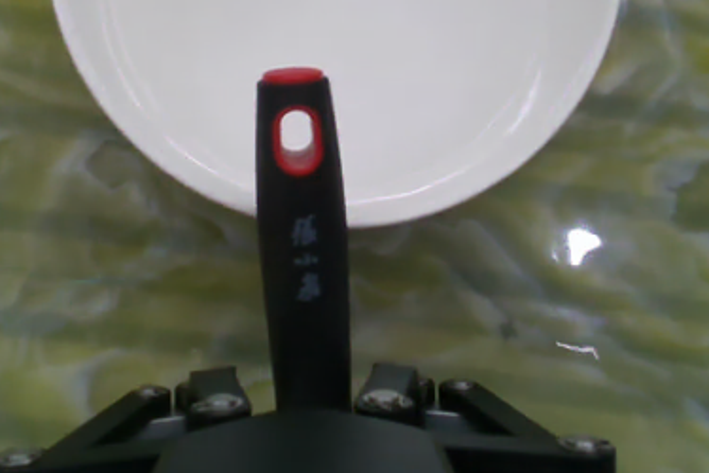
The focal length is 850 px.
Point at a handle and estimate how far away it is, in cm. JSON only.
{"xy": [299, 176], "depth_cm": 23.4}
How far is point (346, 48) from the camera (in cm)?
33.2
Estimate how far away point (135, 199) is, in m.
0.342
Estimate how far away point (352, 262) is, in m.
0.346
